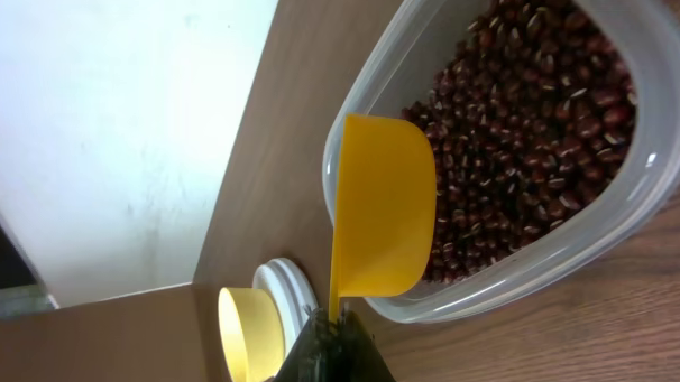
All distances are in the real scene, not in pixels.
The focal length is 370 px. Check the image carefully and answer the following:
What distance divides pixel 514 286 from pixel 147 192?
0.718 meters

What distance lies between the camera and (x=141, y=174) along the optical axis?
64.6 cm

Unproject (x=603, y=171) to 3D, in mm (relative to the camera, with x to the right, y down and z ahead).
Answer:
(90, -7, 124)

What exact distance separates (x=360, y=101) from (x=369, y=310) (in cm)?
20.3

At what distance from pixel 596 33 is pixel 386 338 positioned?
0.258m

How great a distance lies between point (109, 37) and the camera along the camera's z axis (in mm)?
418

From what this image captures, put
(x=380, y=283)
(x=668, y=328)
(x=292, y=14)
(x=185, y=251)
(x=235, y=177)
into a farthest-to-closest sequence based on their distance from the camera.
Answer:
(x=185, y=251) → (x=235, y=177) → (x=292, y=14) → (x=668, y=328) → (x=380, y=283)

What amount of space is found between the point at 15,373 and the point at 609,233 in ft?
4.252

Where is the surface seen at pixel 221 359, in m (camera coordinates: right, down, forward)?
(-0.287, 0.409, 0.876)

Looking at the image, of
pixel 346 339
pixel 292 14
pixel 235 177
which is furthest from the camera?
pixel 235 177

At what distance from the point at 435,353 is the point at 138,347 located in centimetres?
107.6

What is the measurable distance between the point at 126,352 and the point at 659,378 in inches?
47.63

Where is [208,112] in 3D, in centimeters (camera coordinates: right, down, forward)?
(-20.6, -12.2, 56.9)

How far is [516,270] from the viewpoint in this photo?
120mm

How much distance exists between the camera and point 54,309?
1.017m

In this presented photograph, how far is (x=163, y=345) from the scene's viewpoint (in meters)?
1.068

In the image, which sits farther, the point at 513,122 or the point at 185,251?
the point at 185,251

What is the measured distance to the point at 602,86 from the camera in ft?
0.397

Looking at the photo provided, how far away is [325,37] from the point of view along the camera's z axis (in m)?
0.359

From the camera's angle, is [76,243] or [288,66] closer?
[288,66]

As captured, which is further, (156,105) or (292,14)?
(156,105)

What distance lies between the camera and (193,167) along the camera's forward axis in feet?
2.224

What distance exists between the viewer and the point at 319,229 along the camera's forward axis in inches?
15.58
